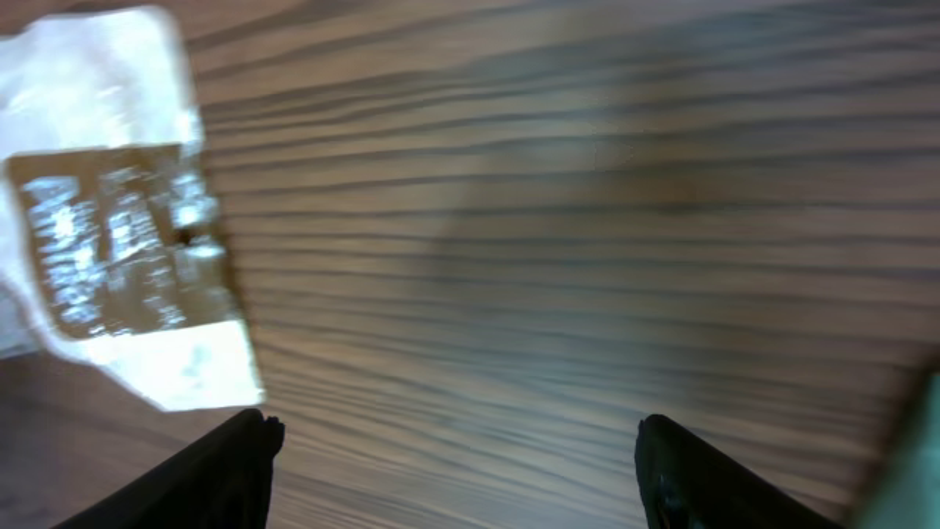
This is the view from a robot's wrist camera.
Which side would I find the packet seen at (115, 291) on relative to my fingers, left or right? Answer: left
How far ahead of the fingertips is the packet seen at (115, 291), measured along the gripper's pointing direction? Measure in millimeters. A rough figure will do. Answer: 114 millimetres
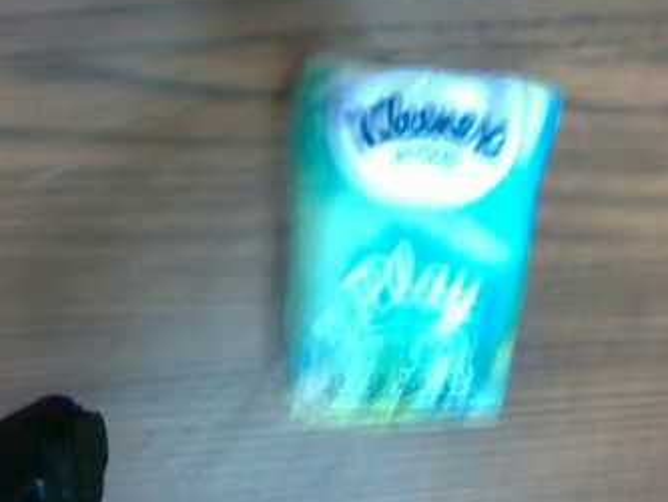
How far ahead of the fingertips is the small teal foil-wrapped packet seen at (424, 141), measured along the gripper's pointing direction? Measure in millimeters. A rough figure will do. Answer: 45 millimetres
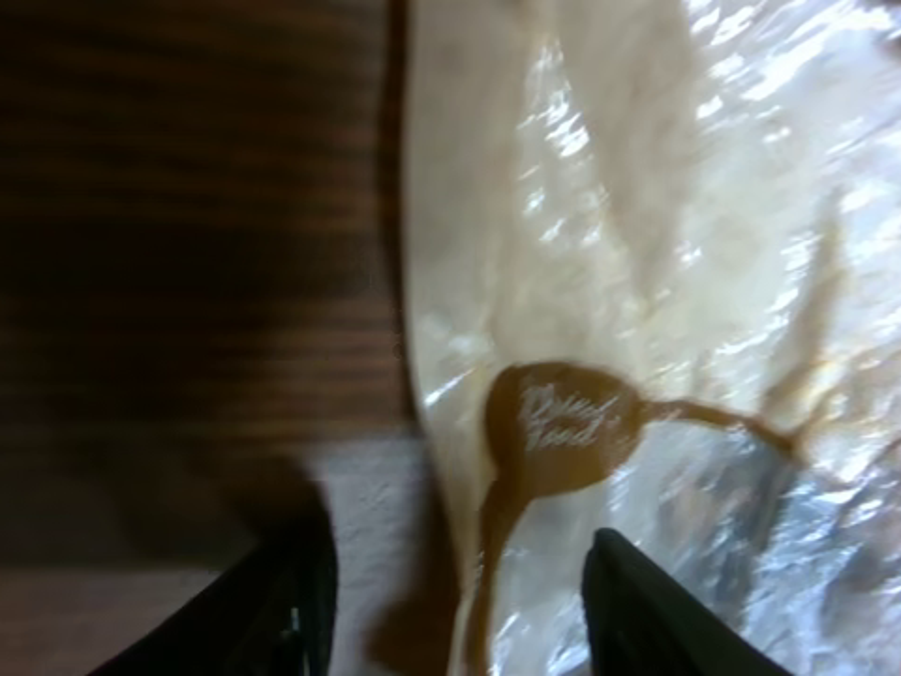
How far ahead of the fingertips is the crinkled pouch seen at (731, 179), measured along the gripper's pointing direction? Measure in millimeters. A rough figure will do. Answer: 16 millimetres
